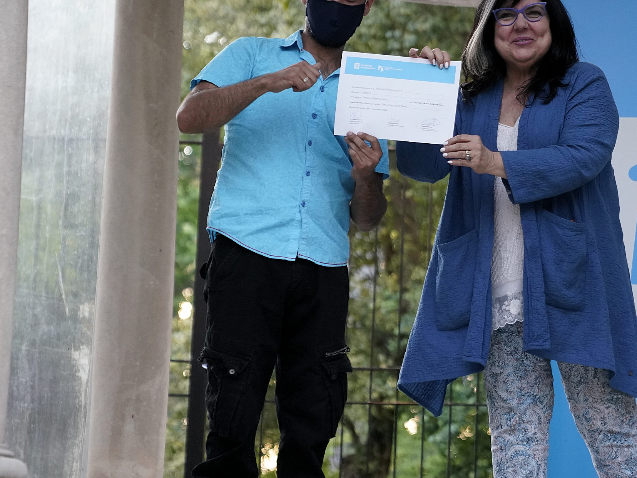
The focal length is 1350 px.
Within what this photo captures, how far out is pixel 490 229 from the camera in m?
4.54

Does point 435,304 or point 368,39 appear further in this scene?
point 368,39

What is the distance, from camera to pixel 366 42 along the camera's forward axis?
608 inches

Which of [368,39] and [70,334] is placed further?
[368,39]

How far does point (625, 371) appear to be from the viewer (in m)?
4.41

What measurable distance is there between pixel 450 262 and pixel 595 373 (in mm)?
613

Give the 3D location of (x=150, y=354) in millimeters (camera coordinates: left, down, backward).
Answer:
(918, 636, -7470)

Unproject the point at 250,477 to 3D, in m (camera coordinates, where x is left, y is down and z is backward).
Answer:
(0.23, 0.80, -4.55)

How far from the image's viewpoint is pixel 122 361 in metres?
7.42

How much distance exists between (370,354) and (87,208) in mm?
3200

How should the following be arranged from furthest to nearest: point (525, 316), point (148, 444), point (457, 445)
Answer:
point (457, 445)
point (148, 444)
point (525, 316)

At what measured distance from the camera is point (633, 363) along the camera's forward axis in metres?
4.43

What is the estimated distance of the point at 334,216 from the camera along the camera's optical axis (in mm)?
4731

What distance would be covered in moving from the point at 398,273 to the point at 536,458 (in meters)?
8.68

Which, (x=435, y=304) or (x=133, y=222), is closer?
(x=435, y=304)

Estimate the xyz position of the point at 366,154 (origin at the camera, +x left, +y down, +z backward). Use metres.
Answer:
(-0.16, -0.28, -4.52)

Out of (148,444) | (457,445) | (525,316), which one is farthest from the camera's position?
(457,445)

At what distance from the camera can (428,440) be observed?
14.1 meters

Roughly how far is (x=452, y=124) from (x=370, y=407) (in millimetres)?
8982

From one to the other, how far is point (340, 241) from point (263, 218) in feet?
0.99

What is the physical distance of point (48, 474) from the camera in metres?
7.85

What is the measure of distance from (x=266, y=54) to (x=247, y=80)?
0.88 feet

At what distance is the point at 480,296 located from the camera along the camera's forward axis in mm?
4398
